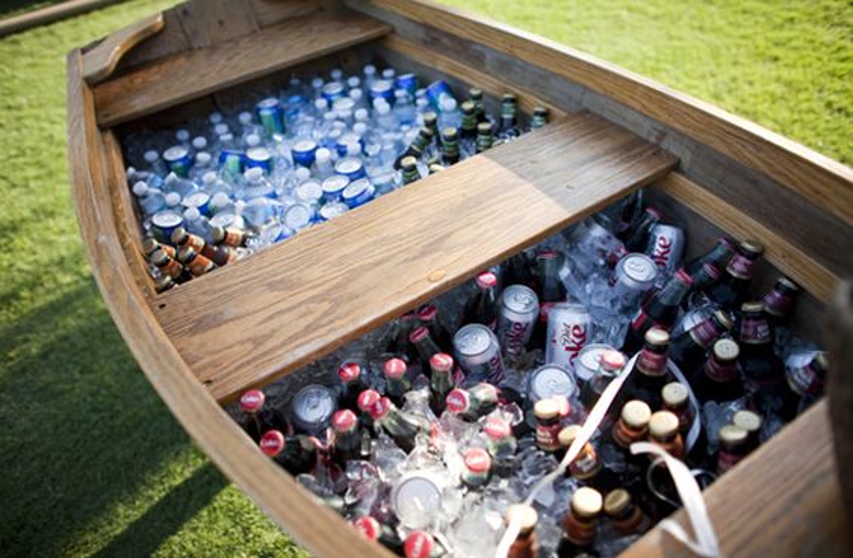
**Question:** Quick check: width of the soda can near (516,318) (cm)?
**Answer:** Approximately 5 cm.

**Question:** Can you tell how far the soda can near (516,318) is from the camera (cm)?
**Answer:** Approximately 99 cm.

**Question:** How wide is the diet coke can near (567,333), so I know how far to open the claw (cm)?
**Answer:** Approximately 6 cm.

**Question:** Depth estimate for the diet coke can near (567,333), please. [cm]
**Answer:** Approximately 98 cm.

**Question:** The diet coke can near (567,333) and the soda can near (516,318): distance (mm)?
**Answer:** Approximately 75 mm.

